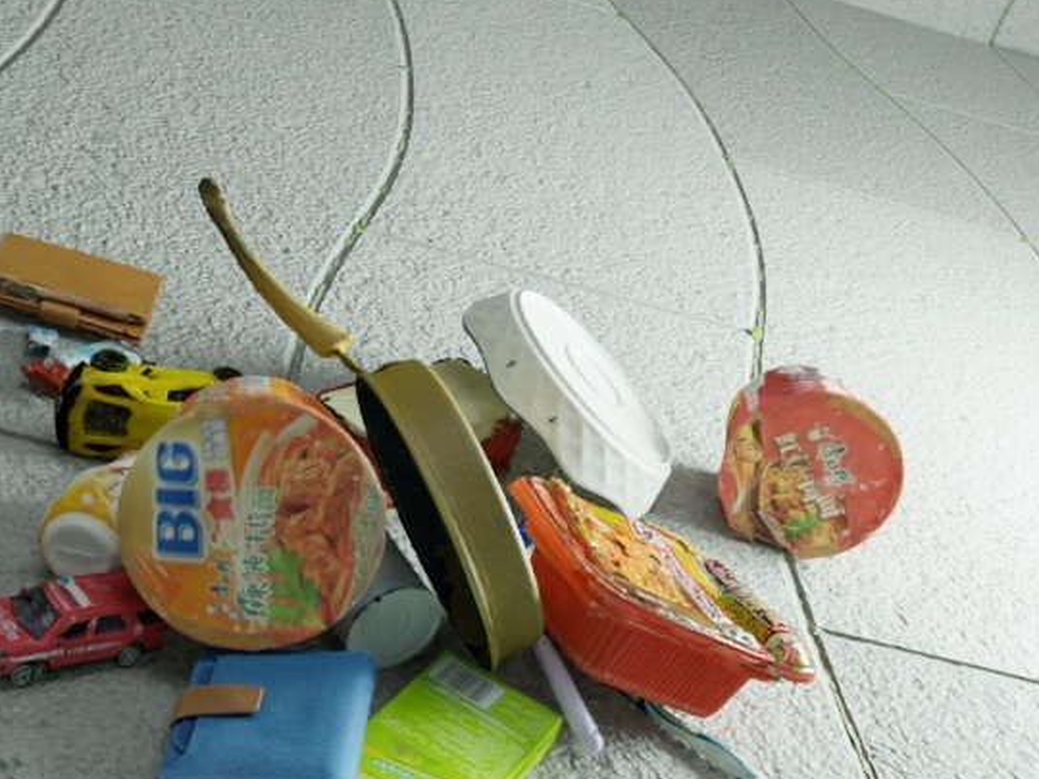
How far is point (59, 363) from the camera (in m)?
1.26
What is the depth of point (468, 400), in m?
1.23
